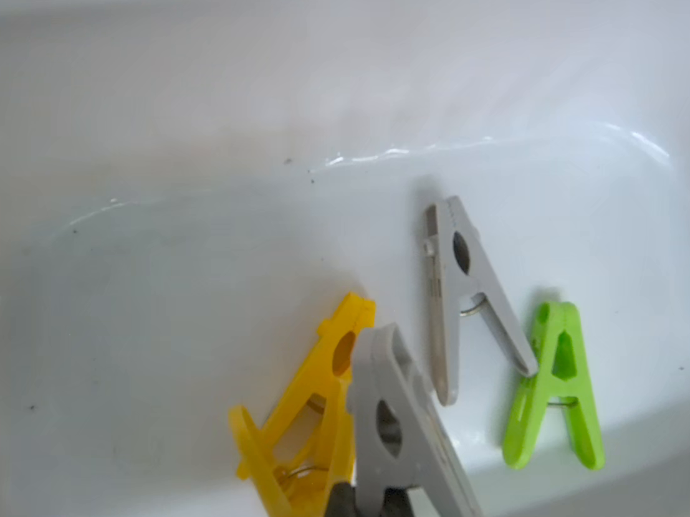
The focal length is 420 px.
camera range to the point at 399,509 - 8.1 cm
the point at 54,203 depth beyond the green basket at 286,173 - no green basket in view
the point at 11,483 depth estimate - 11.1 cm
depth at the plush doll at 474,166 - not found
